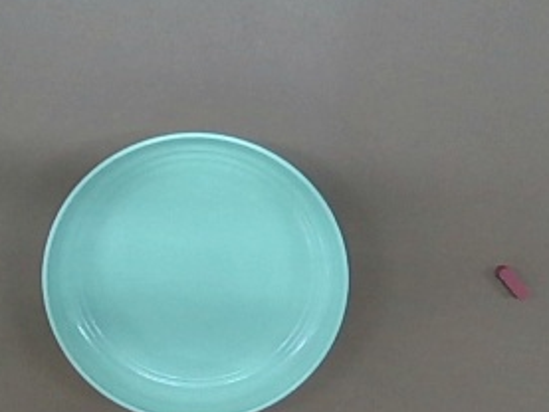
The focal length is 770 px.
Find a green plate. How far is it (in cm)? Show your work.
Location: (197, 268)
Opposite edges: (90, 173), (300, 383)
Span in pixels = sqrt((300 - 90)**2 + (383 - 173)**2) = 297 px
Actual span ~ 19.8 cm
Distance from the camera = focal length * actual span / span in pixels = 770 * 19.8 / 297 = 51.3 cm
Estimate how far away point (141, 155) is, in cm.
48.7
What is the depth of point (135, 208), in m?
0.508
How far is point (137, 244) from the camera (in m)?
0.514
